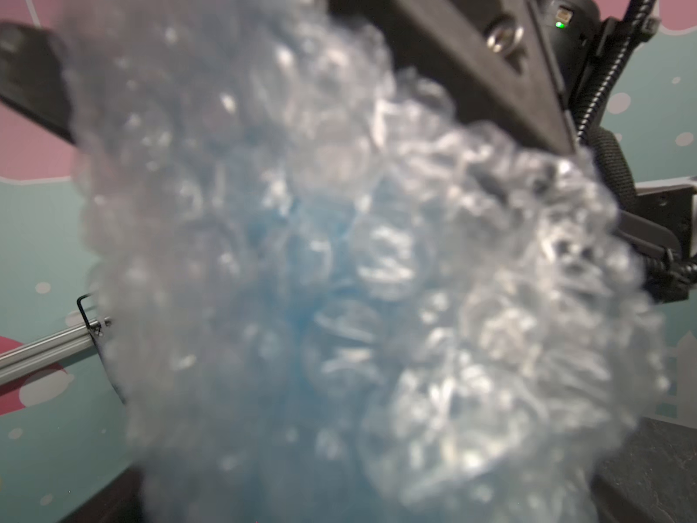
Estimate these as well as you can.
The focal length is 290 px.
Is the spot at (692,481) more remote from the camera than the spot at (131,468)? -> Yes.
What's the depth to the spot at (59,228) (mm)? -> 436 millimetres.
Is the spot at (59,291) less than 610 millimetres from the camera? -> Yes.
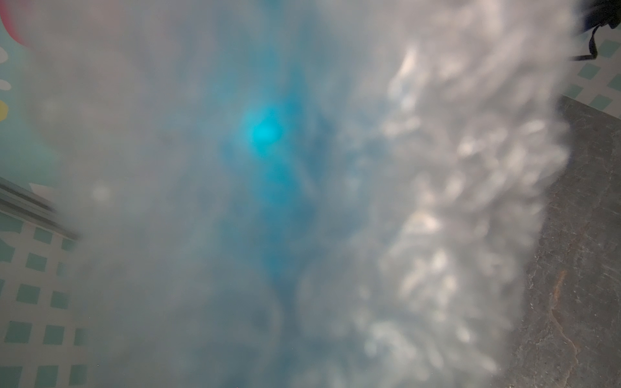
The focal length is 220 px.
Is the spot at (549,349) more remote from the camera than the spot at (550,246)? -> No.
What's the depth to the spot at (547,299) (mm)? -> 322 millimetres.
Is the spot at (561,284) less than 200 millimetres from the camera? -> No.
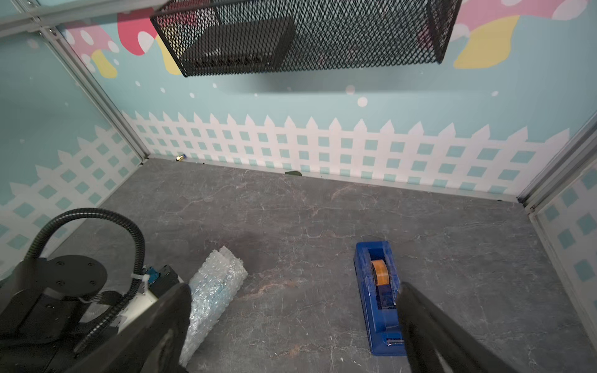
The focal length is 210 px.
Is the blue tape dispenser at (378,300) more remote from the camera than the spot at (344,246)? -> No.
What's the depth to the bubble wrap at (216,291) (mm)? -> 328 millimetres.
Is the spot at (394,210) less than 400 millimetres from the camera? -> No.
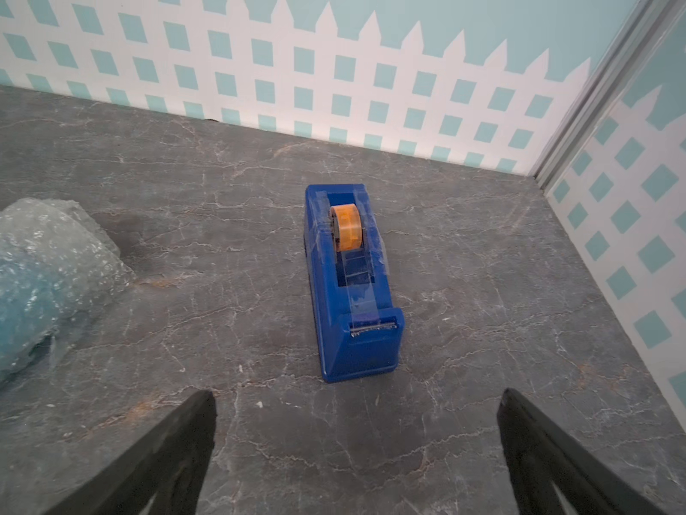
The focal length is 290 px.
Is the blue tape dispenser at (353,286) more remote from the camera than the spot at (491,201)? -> No.
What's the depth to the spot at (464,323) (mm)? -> 274 millimetres.
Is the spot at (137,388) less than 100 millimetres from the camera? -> No.
